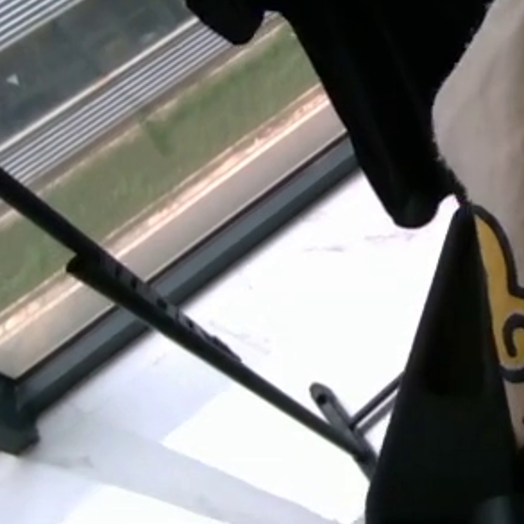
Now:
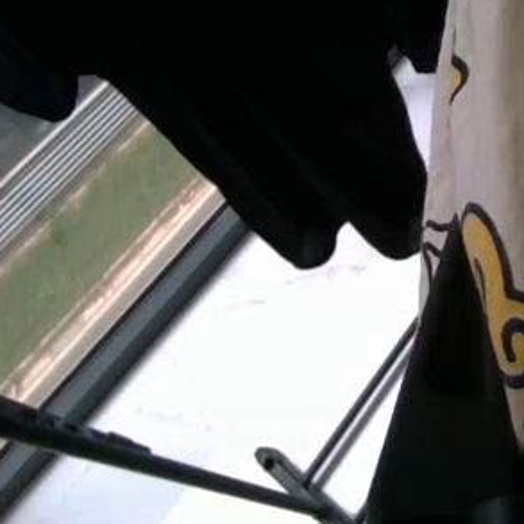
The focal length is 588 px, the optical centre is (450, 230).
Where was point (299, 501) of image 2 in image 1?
[344, 440]
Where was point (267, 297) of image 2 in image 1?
[347, 247]
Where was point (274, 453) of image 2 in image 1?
[327, 391]
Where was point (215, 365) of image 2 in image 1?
[279, 297]
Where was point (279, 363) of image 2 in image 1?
[339, 309]
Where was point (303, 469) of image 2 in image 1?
[350, 413]
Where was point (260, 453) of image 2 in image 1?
[314, 388]
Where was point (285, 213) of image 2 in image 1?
[399, 172]
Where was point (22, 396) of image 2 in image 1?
hidden
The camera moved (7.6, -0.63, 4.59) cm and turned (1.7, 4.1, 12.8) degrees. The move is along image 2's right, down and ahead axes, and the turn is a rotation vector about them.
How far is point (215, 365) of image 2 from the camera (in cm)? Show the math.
Same point in image 1: (279, 297)
Lens distortion: small
With the camera's turn undone = (279, 297) rotated by (-1.7, -4.1, -12.8) degrees = (254, 358)
Disparity in x = 254 − 215 = 39 px
Pixels from centre = 254 − 450 = -196 px
Depth = (focal length × move right − pixels from centre × move ahead) ÷ disparity = (588 × 7.6 − (-196) × 4.59) ÷ 39 = (4468.8 − (-899.64)) ÷ 39 = 5368.44 ÷ 39 = 137.7 cm
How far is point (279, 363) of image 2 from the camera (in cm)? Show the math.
Same point in image 1: (339, 309)
Lens distortion: small
With the camera's turn undone = (339, 309) rotated by (-1.7, -4.1, -12.8) degrees = (317, 356)
Disparity in x = 317 − 279 = 38 px
Pixels from centre = 317 − 450 = -133 px
Depth = (focal length × move right − pixels from centre × move ahead) ÷ disparity = (588 × 7.6 − (-133) × 4.59) ÷ 38 = (4468.8 − (-610.47)) ÷ 38 = 5079.27 ÷ 38 = 133.7 cm
